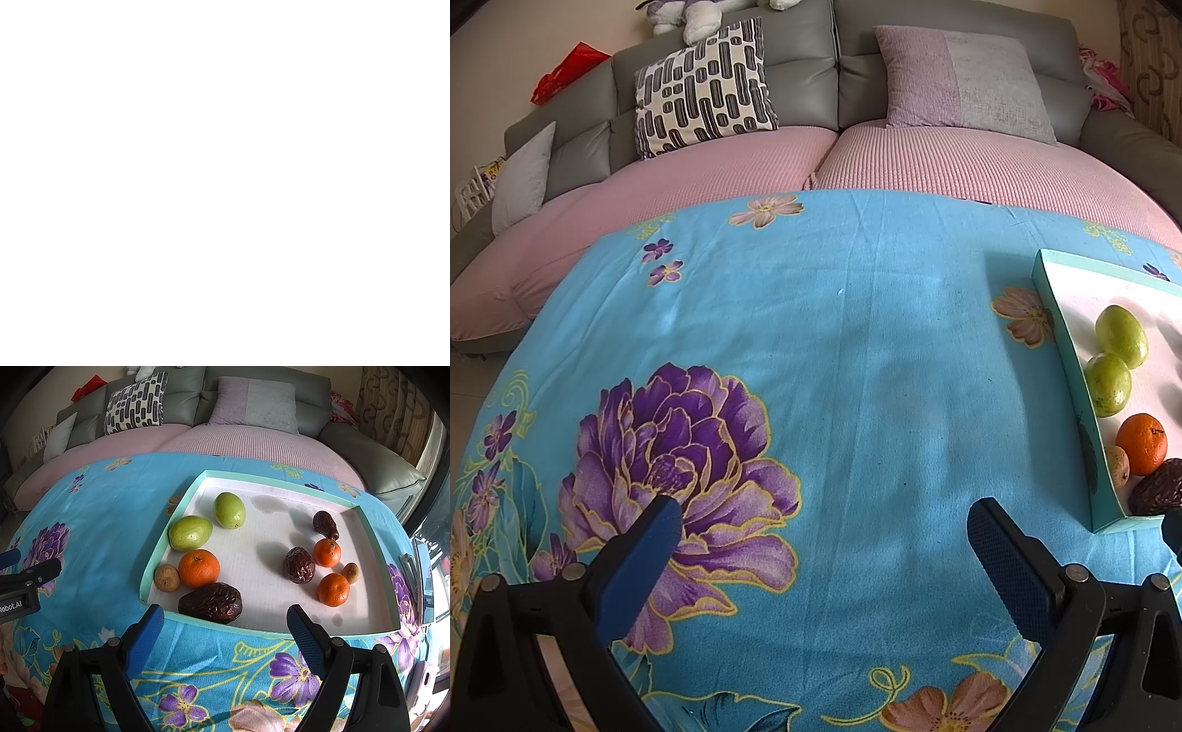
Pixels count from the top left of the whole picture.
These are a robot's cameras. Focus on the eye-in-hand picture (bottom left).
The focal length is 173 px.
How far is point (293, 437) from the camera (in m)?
0.529
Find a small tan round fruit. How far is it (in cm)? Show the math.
Position in the image: (166, 577)
Endpoints: (161, 564), (170, 591)
Apparent size = sqrt((170 - 161)**2 + (591 - 564)**2) = 28 px
Actual size ~ 2.7 cm
Depth = focal length * actual size / apparent size = 173 * 2.7 / 28 = 16.7 cm
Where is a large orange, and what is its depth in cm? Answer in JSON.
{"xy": [199, 568], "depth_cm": 15.0}
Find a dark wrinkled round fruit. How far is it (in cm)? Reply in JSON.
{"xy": [298, 566], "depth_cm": 15.6}
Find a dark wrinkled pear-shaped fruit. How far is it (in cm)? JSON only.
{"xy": [325, 524], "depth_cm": 19.4}
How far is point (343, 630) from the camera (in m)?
0.145
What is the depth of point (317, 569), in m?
0.188
